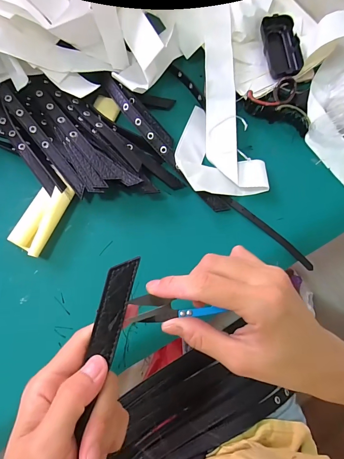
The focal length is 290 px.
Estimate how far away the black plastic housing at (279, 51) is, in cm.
46.5
